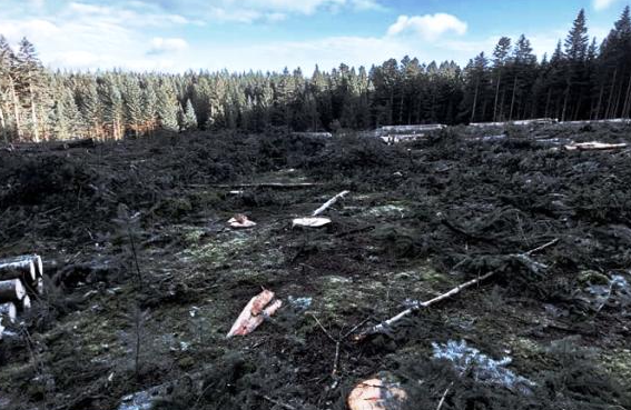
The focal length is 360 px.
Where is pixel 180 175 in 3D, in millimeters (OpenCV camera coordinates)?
(-4592, -1055, 12076)

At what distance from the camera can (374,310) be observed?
412 cm

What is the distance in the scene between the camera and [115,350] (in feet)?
12.7

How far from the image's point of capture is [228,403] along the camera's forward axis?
2905mm

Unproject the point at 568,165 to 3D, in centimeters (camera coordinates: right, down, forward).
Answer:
(707, -115, 990)

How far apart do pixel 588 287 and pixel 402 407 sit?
3.21 meters

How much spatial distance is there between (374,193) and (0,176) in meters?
10.6

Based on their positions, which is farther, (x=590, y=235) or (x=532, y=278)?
(x=590, y=235)

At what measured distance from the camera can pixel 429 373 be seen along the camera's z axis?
3.01 m

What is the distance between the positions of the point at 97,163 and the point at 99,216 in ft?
21.8

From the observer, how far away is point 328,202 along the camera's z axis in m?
8.46

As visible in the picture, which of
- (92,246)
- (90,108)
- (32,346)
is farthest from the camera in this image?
(90,108)

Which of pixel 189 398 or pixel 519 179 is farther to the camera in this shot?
pixel 519 179

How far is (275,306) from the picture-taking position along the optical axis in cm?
433

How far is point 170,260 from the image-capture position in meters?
6.05

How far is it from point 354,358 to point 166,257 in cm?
412

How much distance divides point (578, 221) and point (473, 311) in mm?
3802

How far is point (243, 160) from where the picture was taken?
46.8ft

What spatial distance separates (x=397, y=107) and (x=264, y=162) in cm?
4803

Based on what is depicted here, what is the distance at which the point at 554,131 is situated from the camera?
18671 mm

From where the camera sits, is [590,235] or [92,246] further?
[92,246]

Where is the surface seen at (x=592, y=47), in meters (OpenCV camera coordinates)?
(32.48, -18.61, 40.66)

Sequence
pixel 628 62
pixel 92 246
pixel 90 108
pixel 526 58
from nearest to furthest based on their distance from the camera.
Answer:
pixel 92 246 < pixel 628 62 < pixel 526 58 < pixel 90 108
